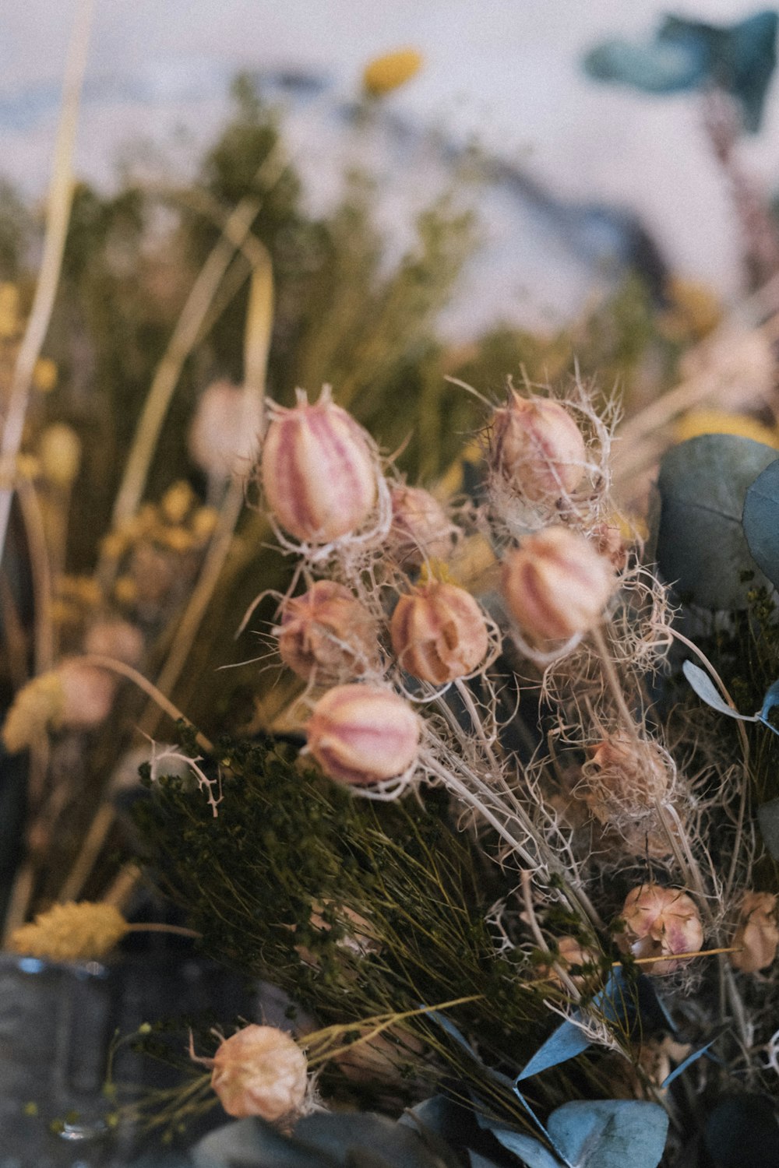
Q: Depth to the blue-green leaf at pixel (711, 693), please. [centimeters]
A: Around 23 cm
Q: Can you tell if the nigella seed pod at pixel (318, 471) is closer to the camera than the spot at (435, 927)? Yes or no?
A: Yes
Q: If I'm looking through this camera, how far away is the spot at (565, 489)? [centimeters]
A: Around 22 cm
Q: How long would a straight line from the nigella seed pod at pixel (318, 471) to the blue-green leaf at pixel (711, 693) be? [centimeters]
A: Around 8 cm
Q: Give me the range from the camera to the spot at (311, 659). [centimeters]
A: Around 22 cm
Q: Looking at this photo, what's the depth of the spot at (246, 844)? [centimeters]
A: Around 24 cm
